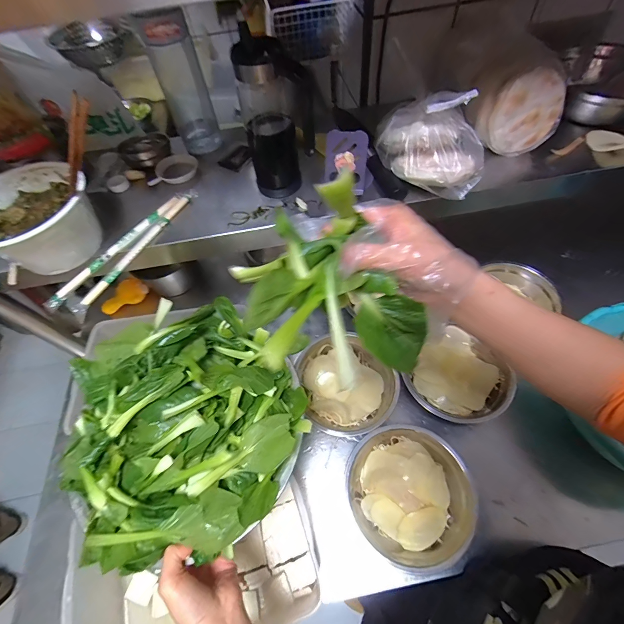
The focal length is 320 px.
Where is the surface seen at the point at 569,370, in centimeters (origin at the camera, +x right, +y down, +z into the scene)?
(24.1, 5.5, 29.8)

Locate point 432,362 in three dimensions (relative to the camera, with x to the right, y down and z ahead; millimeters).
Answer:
(222, 93, 587)

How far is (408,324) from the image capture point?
0.274m

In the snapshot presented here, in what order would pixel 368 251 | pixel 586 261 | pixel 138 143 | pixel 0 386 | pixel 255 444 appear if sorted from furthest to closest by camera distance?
pixel 0 386 → pixel 586 261 → pixel 138 143 → pixel 255 444 → pixel 368 251

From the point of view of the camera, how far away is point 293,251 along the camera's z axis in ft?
0.778

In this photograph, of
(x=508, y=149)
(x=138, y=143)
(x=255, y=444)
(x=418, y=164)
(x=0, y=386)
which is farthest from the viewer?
(x=0, y=386)

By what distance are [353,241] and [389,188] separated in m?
0.282

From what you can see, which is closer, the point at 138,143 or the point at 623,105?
the point at 623,105

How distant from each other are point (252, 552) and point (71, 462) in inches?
11.13

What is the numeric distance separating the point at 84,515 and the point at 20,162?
513 mm

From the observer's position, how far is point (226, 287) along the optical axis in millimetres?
875

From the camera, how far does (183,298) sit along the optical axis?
82.2 centimetres

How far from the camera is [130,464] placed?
0.360 meters

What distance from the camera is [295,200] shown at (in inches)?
19.13

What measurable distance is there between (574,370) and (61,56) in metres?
1.617

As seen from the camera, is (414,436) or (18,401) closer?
(414,436)

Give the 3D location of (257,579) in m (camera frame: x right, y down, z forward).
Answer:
(-0.077, 0.381, 0.452)

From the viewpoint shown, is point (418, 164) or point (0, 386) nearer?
point (418, 164)

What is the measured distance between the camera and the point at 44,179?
458mm

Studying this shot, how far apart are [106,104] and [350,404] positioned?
70.3cm

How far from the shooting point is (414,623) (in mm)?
464

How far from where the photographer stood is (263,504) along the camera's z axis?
1.126ft

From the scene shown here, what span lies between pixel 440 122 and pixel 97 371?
1.943 feet
